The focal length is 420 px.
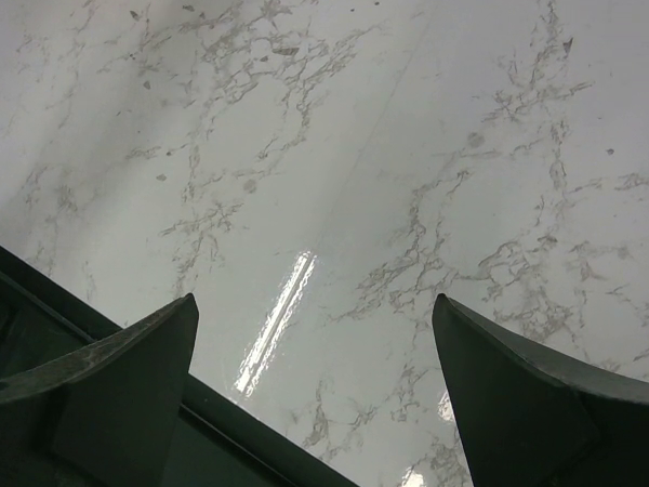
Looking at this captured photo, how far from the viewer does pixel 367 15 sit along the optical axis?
38.5 centimetres

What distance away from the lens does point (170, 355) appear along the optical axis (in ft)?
0.403

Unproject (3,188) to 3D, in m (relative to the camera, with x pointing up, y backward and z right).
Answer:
(0.058, -0.443, -0.344)

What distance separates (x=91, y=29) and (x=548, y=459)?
1.823 ft

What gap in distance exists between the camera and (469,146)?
341 mm

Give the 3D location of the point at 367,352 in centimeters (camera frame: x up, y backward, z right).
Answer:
(-8.5, -32.8, 3.3)

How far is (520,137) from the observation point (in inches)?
13.14

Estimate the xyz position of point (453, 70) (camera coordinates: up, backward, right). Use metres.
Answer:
(0.145, -0.357, 0.109)

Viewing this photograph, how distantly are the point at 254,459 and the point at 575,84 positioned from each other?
39.0 centimetres

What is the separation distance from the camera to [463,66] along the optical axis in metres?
0.356

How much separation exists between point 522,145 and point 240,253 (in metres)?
0.247

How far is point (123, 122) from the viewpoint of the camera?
16.67 inches

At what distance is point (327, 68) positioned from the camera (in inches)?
15.11

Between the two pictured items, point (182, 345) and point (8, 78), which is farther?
point (8, 78)

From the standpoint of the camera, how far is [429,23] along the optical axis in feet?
1.215

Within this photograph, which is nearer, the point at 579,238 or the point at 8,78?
the point at 579,238

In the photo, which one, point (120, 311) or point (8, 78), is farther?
point (8, 78)

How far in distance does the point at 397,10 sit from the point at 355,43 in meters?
0.047

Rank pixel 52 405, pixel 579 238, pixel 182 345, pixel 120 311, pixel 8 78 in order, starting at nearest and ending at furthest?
pixel 52 405 < pixel 182 345 < pixel 579 238 < pixel 120 311 < pixel 8 78

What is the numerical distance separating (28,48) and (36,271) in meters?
0.261

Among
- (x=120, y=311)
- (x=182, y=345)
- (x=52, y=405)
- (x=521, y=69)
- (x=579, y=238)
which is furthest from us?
(x=120, y=311)

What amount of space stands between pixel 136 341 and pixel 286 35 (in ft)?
1.219

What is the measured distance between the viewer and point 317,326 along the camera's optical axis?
1.117 ft
